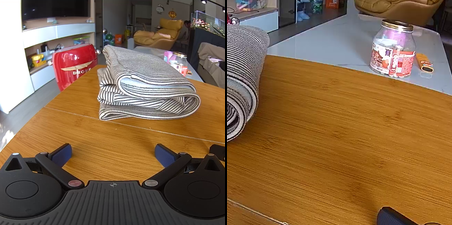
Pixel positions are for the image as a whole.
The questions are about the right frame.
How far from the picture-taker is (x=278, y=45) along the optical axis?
33.02 inches

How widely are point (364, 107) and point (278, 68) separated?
14.3cm

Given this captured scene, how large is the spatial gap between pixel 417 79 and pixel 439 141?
0.487 m

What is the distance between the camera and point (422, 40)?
1.182 m

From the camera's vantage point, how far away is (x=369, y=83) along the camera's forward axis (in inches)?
13.18

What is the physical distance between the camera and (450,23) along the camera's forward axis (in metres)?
4.030

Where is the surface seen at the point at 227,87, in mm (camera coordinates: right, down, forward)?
(-84, -21, 184)

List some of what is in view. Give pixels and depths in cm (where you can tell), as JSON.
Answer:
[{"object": "glass jar", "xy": [393, 49]}, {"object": "white table", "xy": [341, 49], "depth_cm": 85.5}]

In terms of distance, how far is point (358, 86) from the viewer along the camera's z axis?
32.1cm

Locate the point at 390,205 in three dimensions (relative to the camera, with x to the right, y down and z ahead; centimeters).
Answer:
(3.6, 6.1, 16.5)

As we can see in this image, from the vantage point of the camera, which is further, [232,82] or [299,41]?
[299,41]

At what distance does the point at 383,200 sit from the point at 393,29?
558 mm

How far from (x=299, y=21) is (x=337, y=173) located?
3300mm

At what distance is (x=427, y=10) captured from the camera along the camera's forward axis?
209.5cm

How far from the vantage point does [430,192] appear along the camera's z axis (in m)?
0.180

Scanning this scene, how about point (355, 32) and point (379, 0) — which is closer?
point (355, 32)

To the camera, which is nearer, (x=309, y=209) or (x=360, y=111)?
(x=309, y=209)

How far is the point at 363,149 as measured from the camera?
0.215m
